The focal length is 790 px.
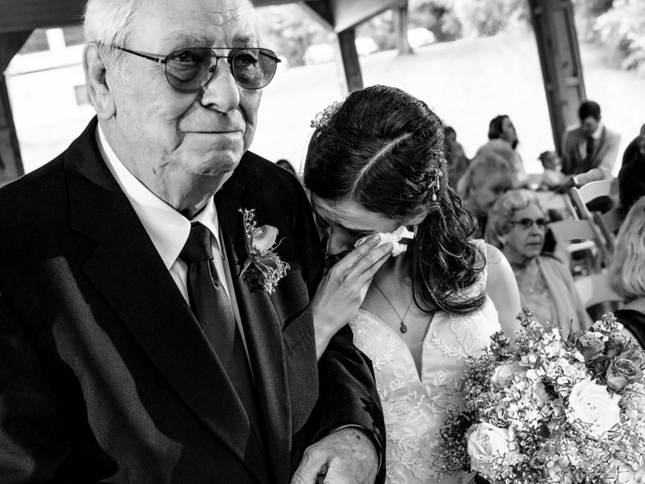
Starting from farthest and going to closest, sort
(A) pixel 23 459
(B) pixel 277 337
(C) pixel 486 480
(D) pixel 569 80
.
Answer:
1. (D) pixel 569 80
2. (C) pixel 486 480
3. (B) pixel 277 337
4. (A) pixel 23 459

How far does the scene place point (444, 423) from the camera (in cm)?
258

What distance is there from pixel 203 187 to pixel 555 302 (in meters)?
3.66

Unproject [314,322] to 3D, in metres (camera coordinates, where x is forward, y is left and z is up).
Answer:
(2.17, 0.02, -0.22)

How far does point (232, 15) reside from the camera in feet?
5.50

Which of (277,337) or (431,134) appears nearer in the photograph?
(277,337)

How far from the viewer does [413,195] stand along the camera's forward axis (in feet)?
8.00

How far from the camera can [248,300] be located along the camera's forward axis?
1.86 metres

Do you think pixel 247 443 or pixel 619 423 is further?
pixel 619 423

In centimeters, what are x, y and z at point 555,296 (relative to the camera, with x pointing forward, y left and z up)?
(490, -145, -34)

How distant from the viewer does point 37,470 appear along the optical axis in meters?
1.49

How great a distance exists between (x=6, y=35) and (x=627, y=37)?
18260mm

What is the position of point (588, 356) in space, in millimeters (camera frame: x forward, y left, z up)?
(2259, -759, -325)

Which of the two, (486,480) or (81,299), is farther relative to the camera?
(486,480)

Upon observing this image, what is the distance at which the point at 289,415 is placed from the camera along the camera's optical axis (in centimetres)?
181

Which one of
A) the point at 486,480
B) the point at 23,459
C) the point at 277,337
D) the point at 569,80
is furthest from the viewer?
the point at 569,80

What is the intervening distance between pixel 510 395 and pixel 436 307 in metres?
0.55

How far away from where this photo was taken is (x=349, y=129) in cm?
242

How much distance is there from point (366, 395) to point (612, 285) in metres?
2.19

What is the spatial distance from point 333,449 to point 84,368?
70 centimetres

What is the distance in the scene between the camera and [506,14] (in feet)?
85.8

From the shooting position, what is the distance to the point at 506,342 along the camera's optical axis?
2301 millimetres

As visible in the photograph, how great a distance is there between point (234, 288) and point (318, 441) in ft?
1.51
